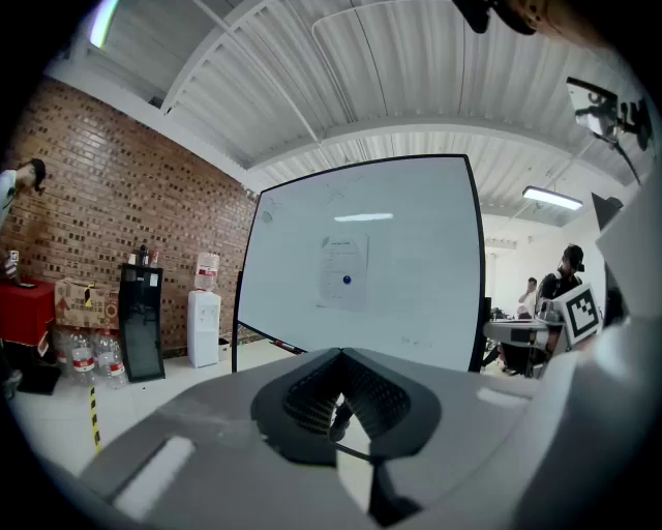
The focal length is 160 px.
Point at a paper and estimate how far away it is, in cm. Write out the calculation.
Pixel: (343, 264)
Edge pixels: (341, 308), (345, 236)
Size in the image = √((345 − 341)² + (308 − 236)²) = 72 px
Actual size ≈ 27.5 cm
Distance = focal length × actual size ÷ size in the image = 160 × 27.5 ÷ 72 = 61.1 cm
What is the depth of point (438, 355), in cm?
39.5
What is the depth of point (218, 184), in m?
1.55
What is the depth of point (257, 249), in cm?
84.3
